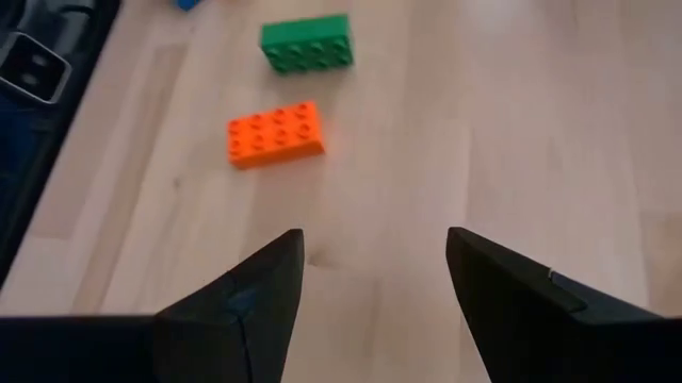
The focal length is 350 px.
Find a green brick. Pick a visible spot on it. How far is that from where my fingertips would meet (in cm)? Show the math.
Where the fingertips would meet: at (374, 250), depth: about 10.9 cm
Green brick: at (306, 46), depth: about 24.2 cm
Forward = object depth - fingertip depth = 24.2 - 10.9 = 13.3 cm
Right of the fingertips: about -3.4 cm
Down from the fingertips: about -12.0 cm
Distance = sqrt(forward^2 + right^2 + down^2) = sqrt(13.3^2 + (-3.4)^2 + (-12.0)^2) = 18.2 cm
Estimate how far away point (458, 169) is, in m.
0.22
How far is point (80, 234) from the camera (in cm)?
25.8
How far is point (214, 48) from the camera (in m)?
0.29
